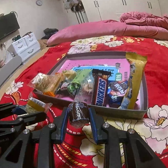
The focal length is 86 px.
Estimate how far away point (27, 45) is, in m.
1.237
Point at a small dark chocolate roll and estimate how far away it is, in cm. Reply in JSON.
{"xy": [79, 113], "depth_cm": 10.0}
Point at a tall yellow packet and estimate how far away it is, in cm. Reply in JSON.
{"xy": [133, 79], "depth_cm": 10.9}
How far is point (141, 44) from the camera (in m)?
0.298
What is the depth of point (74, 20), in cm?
256.0
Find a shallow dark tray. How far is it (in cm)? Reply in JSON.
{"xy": [124, 112], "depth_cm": 12.8}
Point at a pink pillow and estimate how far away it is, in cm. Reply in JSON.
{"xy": [94, 30], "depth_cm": 54.9}
